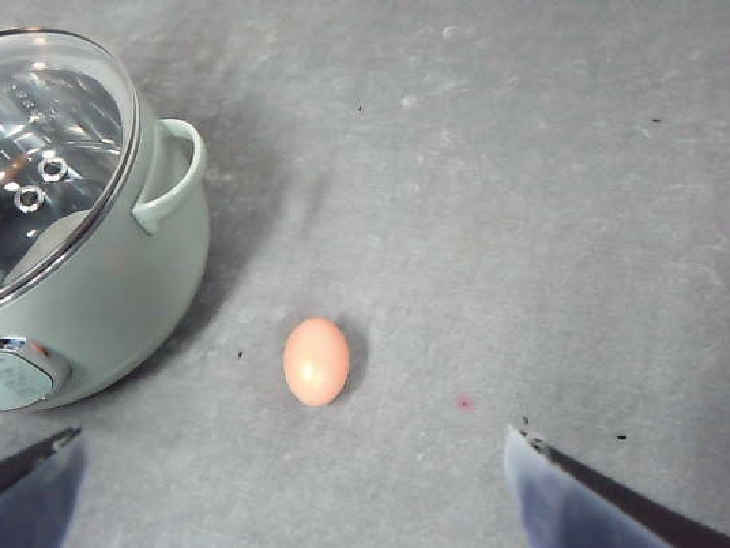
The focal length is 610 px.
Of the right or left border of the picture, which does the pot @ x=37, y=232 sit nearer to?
left
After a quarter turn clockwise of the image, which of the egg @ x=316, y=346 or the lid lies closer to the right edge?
the lid
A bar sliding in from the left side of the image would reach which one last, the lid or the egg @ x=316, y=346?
the egg
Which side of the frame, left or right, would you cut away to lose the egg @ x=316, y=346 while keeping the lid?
right
